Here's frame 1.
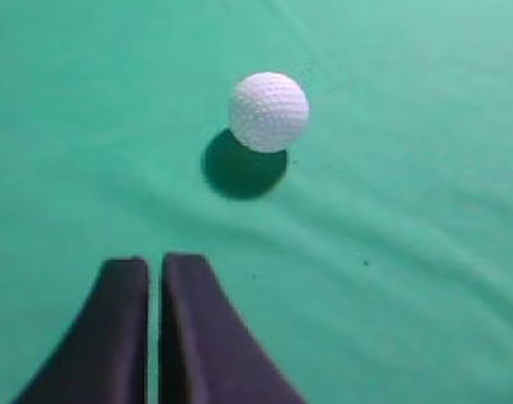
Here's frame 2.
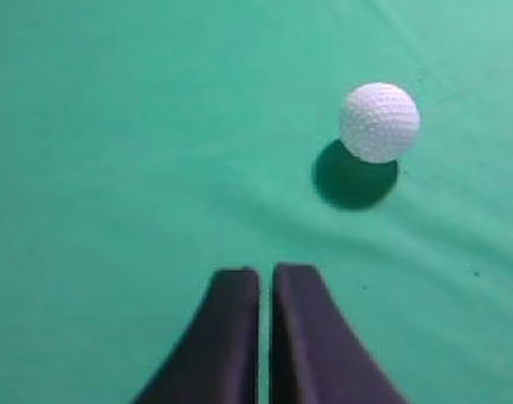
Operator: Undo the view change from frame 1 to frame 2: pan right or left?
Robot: right
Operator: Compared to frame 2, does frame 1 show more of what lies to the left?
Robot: no
